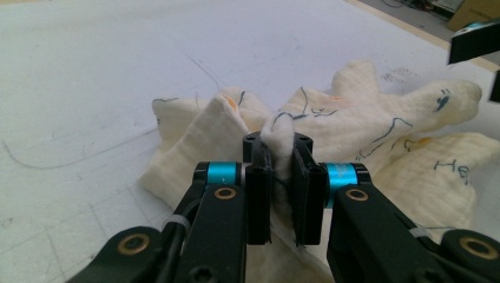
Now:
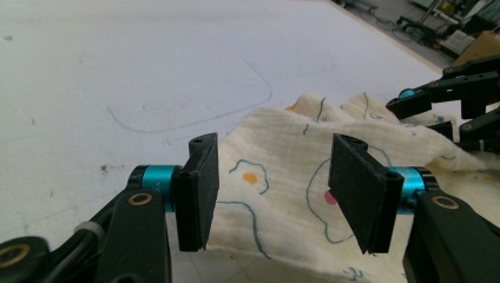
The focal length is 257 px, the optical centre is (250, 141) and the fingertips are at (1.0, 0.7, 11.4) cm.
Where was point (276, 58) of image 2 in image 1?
[228, 49]
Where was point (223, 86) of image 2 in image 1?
[159, 93]
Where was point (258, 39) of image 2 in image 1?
[208, 30]
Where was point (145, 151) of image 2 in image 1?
[46, 193]
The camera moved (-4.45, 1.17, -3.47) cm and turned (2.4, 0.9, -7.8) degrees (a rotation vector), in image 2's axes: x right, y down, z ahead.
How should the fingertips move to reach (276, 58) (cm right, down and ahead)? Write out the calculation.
In image 1: (228, 49)
Lens distortion: small
Without the rotation = (228, 49) rotated by (-2.4, -0.9, 7.8) degrees = (236, 58)
Parallax in x = 236 - 276 = -40 px
Pixels from centre = 236 - 250 = -14 px
Depth = (focal length * move right - pixels from centre * move ahead) / parallax = (257 * (-4.45) - (-14) * (-3.47)) / (-40) = (-1143.65 - 48.58) / (-40) = -1192.23 / (-40) = 29.8 cm
Right of the camera = (x - centre x) * depth / focal length = (276 - 250) * 29.8 / 257 = 3.0 cm
Down from the camera = (y - centre y) * depth / focal length = (58 - 141) * 29.8 / 257 = -9.6 cm
Offset = (right, down, depth) - fingertips = (3.0, -9.6, 29.8) - (1.0, 0.7, 11.4) = (2.0, -10.3, 18.4) cm
Would closing now pinch that exact spot? no
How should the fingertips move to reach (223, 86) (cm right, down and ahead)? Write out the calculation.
In image 1: (159, 93)
Lens distortion: small
Without the rotation = (159, 93) rotated by (-2.4, -0.9, 7.8) degrees = (162, 92)
Parallax in x = 162 - 223 = -61 px
Pixels from centre = 162 - 250 = -88 px
Depth = (focal length * move right - pixels from centre * move ahead) / parallax = (257 * (-4.45) - (-88) * (-3.47)) / (-61) = (-1143.65 - 305.36) / (-61) = -1449.01 / (-61) = 23.8 cm
Right of the camera = (x - centre x) * depth / focal length = (223 - 250) * 23.8 / 257 = -2.5 cm
Down from the camera = (y - centre y) * depth / focal length = (86 - 141) * 23.8 / 257 = -5.1 cm
Offset = (right, down, depth) - fingertips = (-2.5, -5.1, 23.8) - (1.0, 0.7, 11.4) = (-3.5, -5.8, 12.4) cm
Would closing now pinch that exact spot? no
